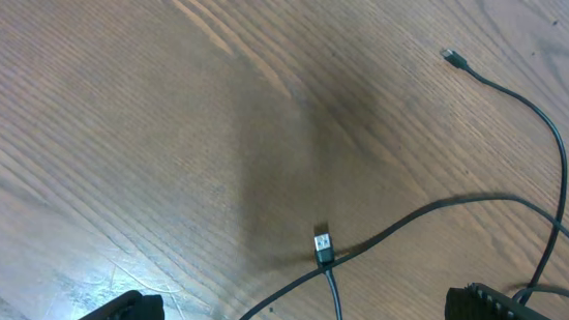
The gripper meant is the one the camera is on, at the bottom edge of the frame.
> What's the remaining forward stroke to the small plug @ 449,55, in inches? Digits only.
12.0
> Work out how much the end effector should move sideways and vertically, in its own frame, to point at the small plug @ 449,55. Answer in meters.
right 0.153, up 0.042
